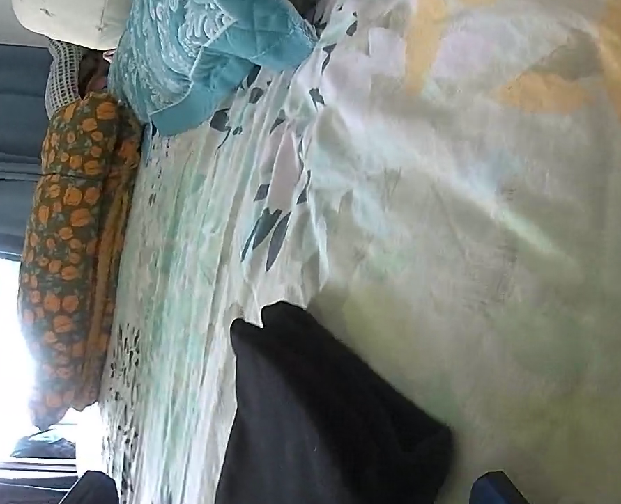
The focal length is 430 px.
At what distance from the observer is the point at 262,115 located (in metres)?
0.34

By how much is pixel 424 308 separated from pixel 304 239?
0.10 m

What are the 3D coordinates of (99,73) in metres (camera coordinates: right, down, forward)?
(-1.064, -1.005, 1.934)

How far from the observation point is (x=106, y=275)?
1099 millimetres

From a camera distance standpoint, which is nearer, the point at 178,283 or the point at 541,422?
the point at 541,422

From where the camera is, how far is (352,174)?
0.20 m

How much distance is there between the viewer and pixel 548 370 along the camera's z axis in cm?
10.0

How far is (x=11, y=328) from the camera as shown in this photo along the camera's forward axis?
8.365ft

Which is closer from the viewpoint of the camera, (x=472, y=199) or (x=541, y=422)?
(x=541, y=422)

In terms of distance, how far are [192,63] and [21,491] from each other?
10.396ft

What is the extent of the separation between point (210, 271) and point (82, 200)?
0.80 metres

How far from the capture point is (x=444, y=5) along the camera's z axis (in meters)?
0.15

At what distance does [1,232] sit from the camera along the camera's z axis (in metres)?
1.97

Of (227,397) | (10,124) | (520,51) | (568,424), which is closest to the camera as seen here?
(568,424)

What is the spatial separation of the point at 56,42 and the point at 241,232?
2.21m

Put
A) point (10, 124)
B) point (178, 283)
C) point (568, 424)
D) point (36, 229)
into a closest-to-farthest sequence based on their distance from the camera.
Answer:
1. point (568, 424)
2. point (178, 283)
3. point (36, 229)
4. point (10, 124)

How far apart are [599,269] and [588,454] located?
0.05 metres

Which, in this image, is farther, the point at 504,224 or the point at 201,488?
the point at 201,488

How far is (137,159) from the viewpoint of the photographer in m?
1.09

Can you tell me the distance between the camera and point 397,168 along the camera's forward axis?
0.539 feet

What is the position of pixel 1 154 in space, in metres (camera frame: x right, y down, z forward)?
(-1.704, -0.670, 1.940)

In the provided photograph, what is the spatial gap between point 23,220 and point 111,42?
1.32 m

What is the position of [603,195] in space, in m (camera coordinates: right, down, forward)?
(0.077, -0.020, 0.094)
